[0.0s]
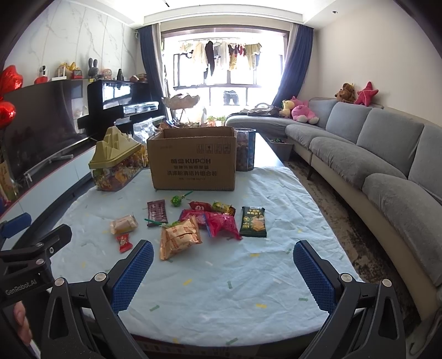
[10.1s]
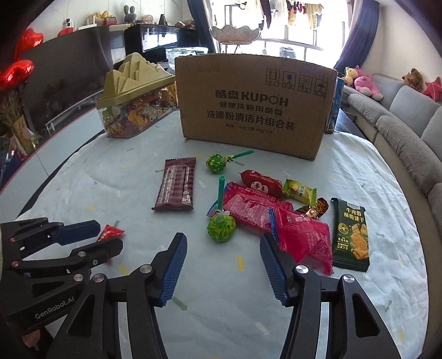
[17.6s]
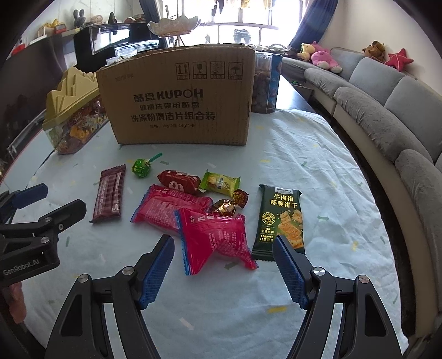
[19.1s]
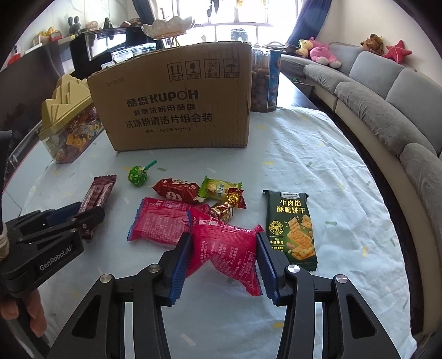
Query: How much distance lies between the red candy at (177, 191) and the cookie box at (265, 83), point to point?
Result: 0.270 meters
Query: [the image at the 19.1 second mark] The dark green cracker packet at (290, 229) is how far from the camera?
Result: 0.147 meters
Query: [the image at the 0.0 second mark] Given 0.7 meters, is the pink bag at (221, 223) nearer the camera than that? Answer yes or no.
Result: Yes
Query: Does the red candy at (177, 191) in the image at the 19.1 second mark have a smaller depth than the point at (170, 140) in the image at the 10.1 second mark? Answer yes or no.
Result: Yes
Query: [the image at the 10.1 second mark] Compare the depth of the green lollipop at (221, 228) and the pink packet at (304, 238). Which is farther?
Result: The green lollipop
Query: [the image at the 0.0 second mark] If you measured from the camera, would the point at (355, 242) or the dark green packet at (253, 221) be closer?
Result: The dark green packet at (253, 221)
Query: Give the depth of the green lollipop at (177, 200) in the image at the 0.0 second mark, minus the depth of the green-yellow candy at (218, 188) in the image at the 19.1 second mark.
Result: 0.213 meters
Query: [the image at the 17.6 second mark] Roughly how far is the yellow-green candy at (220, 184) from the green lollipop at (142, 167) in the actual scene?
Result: 0.104 meters
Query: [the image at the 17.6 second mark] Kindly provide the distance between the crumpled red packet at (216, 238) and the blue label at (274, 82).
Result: 0.331 meters
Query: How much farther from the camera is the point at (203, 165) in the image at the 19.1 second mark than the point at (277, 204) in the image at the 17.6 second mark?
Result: 0.049 meters
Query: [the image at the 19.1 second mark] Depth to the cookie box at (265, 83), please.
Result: 0.279 meters
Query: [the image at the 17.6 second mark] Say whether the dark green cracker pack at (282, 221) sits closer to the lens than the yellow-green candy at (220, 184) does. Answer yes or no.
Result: Yes
